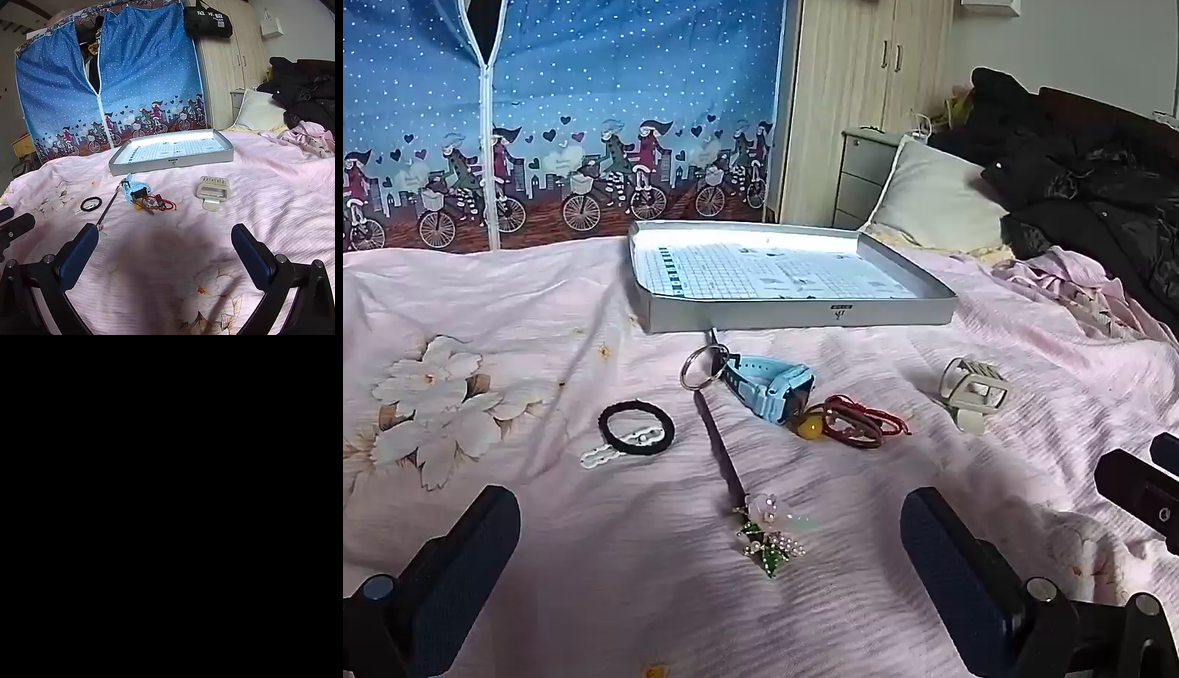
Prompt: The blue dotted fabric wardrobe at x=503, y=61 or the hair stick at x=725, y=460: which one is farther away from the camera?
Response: the blue dotted fabric wardrobe

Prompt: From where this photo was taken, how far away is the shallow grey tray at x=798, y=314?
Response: approximately 42.6 cm

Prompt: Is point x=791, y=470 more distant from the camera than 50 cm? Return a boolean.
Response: false

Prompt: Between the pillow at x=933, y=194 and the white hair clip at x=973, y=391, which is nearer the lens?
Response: the white hair clip

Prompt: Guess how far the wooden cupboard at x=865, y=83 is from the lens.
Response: approximately 128.3 cm

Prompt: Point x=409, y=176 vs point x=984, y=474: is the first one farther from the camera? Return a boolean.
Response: true

